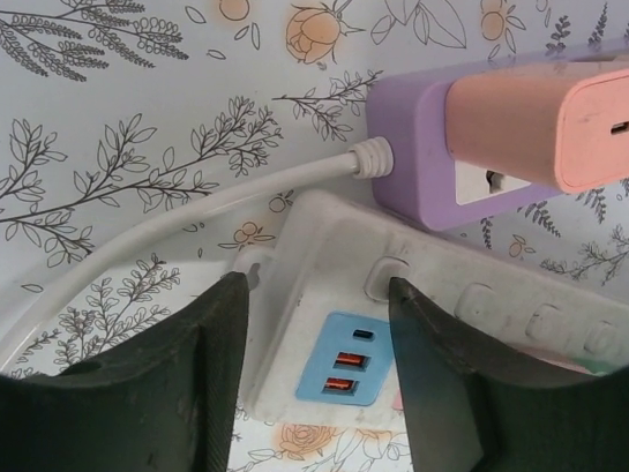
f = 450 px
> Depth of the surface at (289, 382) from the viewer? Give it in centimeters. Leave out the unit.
15.4
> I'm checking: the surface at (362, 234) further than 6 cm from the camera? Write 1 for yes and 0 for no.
1
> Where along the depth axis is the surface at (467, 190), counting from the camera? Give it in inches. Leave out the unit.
5.9
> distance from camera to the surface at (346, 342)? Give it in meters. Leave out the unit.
0.154
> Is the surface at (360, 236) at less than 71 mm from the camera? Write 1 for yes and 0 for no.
0
